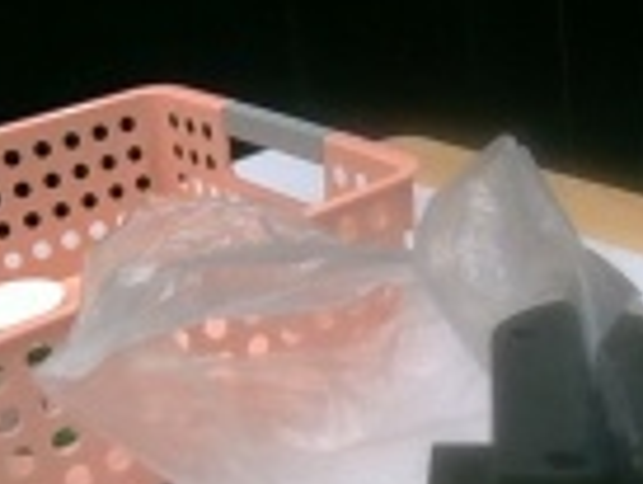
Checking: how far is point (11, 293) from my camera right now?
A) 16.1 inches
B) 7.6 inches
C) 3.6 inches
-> A
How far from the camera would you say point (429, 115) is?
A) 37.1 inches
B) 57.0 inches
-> B
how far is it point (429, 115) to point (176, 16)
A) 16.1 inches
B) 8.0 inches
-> A
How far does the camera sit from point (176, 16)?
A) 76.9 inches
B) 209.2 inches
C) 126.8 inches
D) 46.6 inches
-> D
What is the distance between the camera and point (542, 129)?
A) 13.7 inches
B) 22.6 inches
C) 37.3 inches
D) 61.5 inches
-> D
